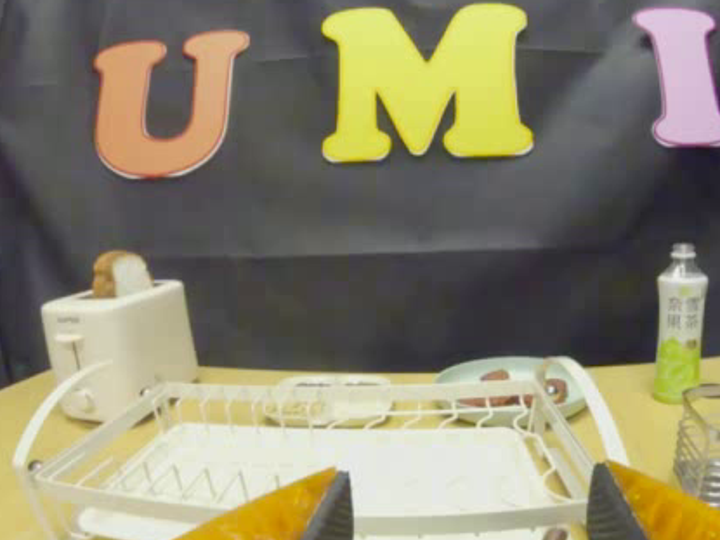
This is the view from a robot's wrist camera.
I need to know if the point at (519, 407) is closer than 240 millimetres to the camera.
No.

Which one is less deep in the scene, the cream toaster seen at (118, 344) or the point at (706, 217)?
cream toaster seen at (118, 344)

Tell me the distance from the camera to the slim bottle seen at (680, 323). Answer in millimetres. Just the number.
558

